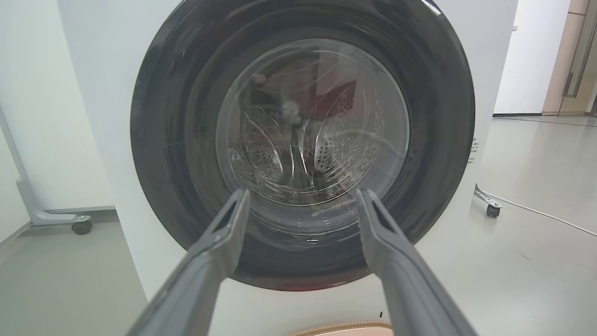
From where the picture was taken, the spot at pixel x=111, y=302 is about 0.694m away.
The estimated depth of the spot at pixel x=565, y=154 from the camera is 1.949m.
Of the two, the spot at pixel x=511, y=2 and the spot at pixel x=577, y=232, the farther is the spot at pixel x=577, y=232.
